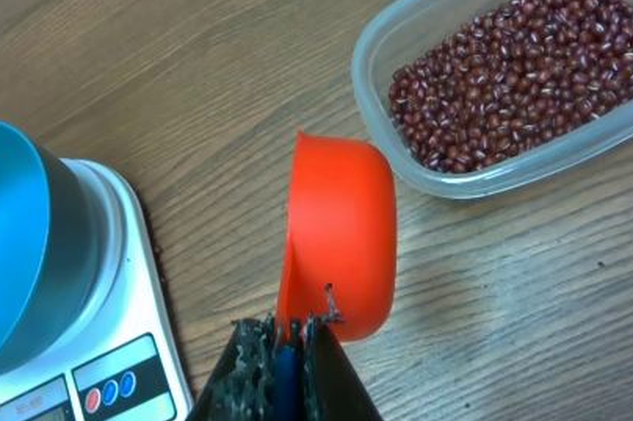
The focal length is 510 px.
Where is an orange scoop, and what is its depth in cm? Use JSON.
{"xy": [343, 221], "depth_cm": 12.4}
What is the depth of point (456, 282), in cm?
28.9
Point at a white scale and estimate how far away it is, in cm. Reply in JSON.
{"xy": [96, 393], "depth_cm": 33.0}
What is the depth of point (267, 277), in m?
0.333
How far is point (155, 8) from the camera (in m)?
0.456
